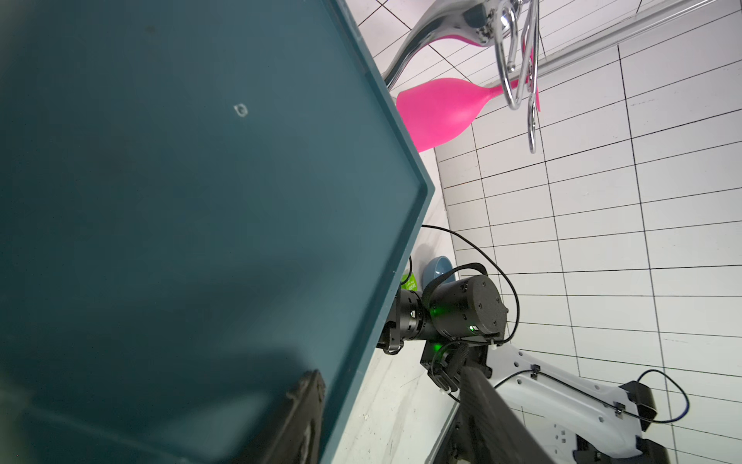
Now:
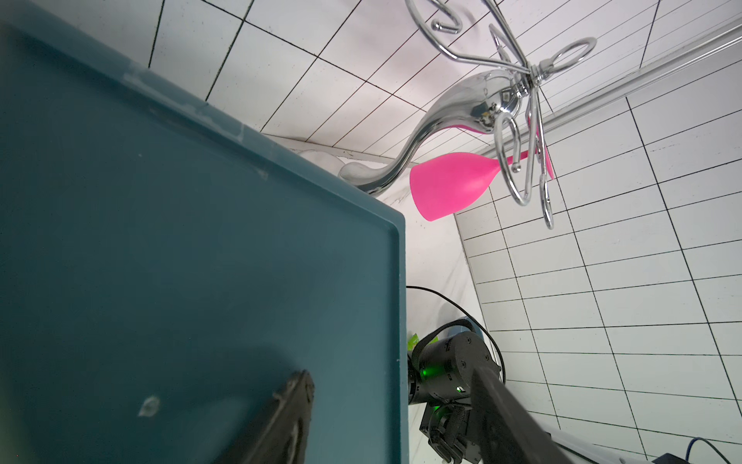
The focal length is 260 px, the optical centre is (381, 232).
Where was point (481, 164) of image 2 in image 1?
[470, 92]
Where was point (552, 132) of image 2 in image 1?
[543, 78]
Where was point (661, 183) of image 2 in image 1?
[634, 138]
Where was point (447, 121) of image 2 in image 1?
[442, 29]
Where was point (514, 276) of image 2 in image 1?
[488, 225]
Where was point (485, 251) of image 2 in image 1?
[464, 200]
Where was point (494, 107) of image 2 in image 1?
[493, 13]
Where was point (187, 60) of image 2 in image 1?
out of view
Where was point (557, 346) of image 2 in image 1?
[520, 289]
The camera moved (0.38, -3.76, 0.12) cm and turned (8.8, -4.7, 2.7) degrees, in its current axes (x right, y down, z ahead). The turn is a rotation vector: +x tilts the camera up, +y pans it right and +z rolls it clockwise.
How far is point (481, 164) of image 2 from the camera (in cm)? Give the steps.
In image 1: (470, 92)
Lens distortion: small, but non-square pixels can throw off triangulation
Estimated depth ~ 34.4 cm
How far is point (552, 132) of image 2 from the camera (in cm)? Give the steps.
In image 1: (543, 78)
Lens distortion: small, but non-square pixels can throw off triangulation
Estimated depth ~ 63.9 cm
